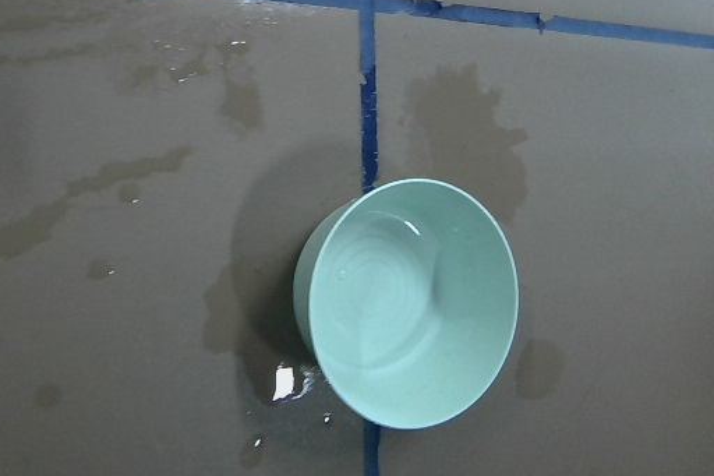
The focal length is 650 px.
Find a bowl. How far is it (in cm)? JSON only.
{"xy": [405, 286], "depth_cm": 35.5}
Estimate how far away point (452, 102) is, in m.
0.380
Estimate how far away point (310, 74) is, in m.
0.347
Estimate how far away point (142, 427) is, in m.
0.305
